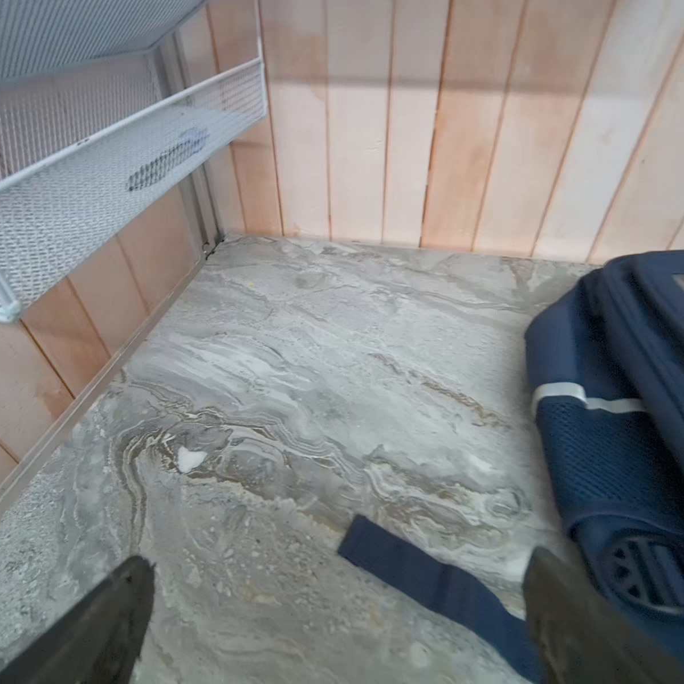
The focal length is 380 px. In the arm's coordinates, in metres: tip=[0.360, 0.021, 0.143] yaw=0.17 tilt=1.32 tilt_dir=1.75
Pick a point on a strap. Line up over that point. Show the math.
Strap: at (440, 585)
Where the gripper would land: below the picture
Offset right in the picture ~ 0.055 m
Offset up in the picture ~ 0.040 m
Picture right, in the arm's axes = (cos(yaw), sin(yaw)) = (cos(0.17), sin(0.17)) = (0.986, 0.169)
Picture up, in the arm's axes = (-sin(yaw), cos(yaw)) = (-0.169, 0.986)
Move = offset right * picture right + offset up * picture up = 0.055 * (0.986, 0.169) + 0.040 * (-0.169, 0.986) = (0.047, 0.049) m
Target = tip + move = (0.360, 0.021) + (0.047, 0.049) = (0.407, 0.070) m
Distance to move = sqrt(0.047**2 + 0.049**2) = 0.068 m
Lined up before moving (within 0.02 m)? 0.068 >= 0.02, so no
